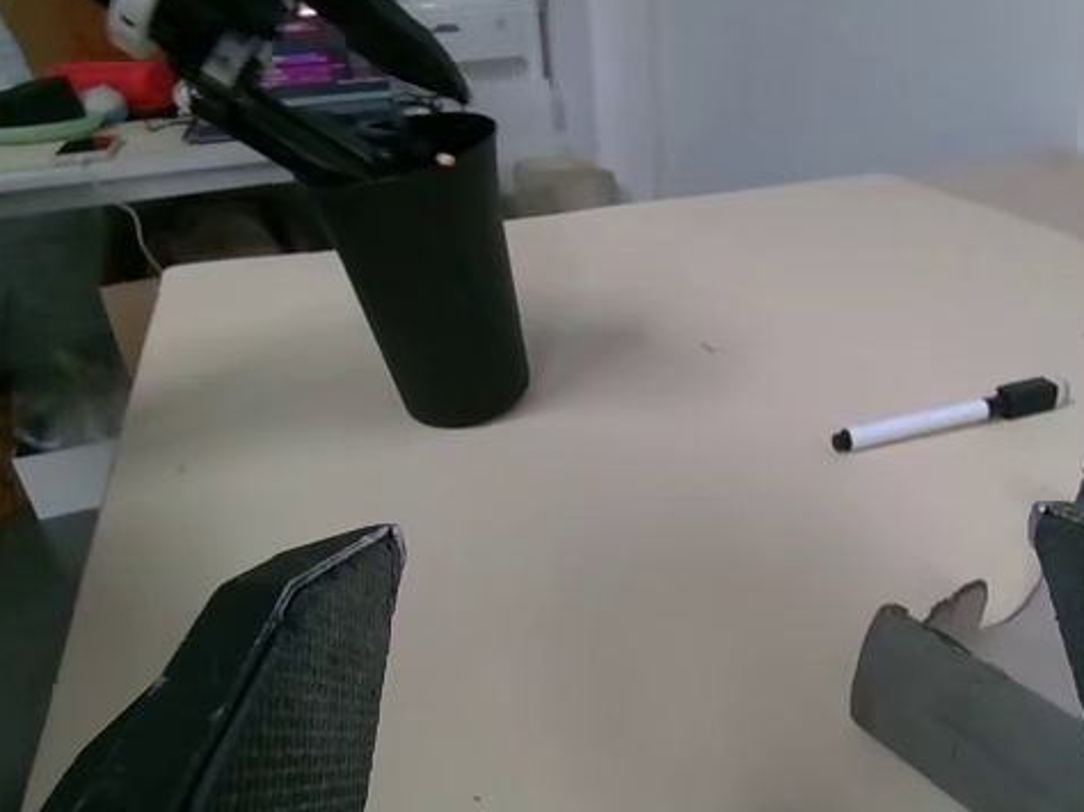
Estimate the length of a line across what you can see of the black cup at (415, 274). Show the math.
Real span ≈ 6.3 cm
Endpoints: (352, 283), (508, 262)
Span in the image = sqrt((508 - 352)^2 + (283 - 262)^2) = 157 px
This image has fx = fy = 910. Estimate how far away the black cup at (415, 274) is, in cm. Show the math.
Depth = focal length * real span / span in the image = 910 * 6.3 / 157 = 36.5 cm
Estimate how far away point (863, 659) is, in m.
0.223
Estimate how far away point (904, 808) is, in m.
0.215
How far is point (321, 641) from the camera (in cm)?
7.7
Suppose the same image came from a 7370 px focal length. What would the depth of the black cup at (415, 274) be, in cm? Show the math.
Depth = focal length * real span / span in the image = 7370 * 6.3 / 157 = 295.7 cm
